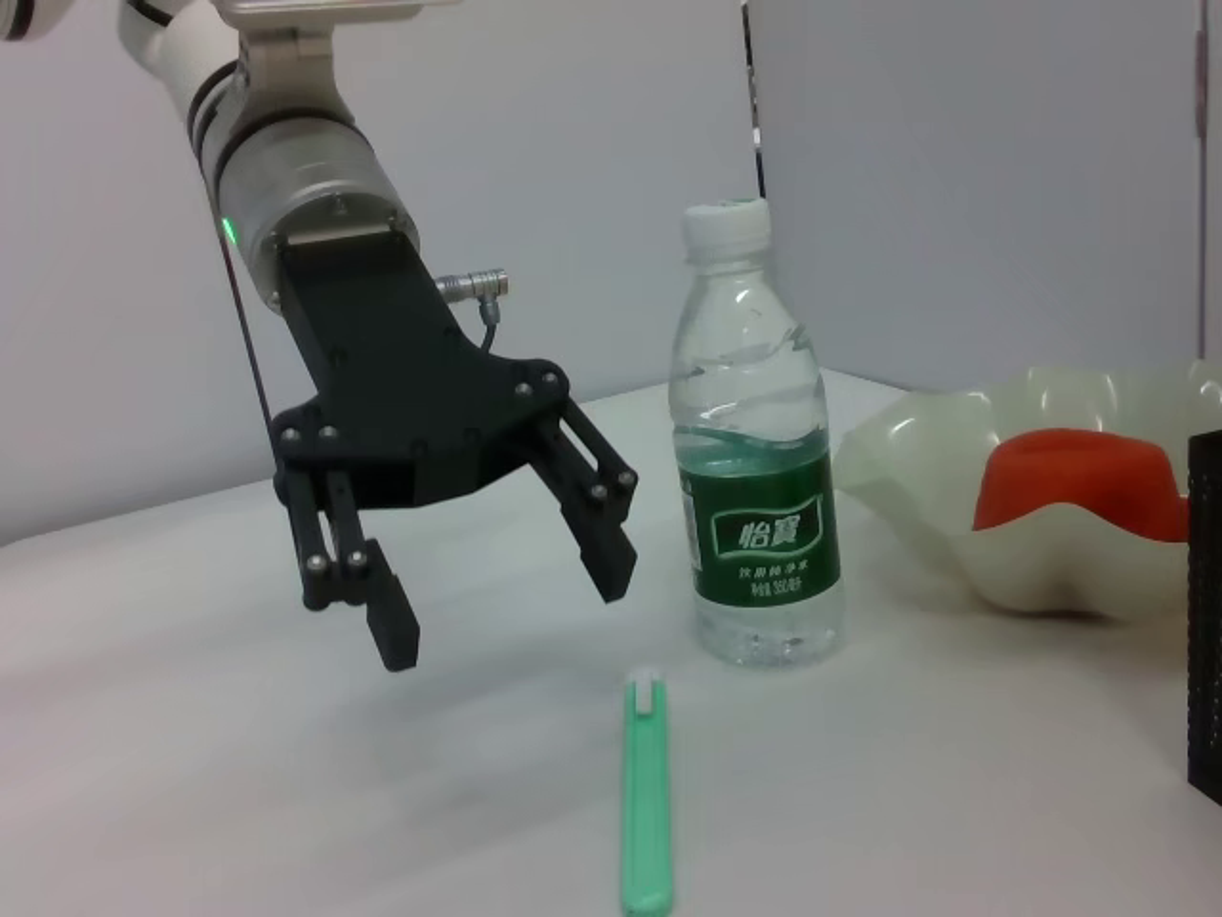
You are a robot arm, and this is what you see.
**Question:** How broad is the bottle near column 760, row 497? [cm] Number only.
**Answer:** 5.8

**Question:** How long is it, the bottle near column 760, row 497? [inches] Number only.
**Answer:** 7.0

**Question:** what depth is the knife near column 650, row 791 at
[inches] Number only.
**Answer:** 14.7

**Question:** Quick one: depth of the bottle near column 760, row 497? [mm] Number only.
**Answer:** 428

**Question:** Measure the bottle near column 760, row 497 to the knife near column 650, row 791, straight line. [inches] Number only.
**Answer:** 4.6

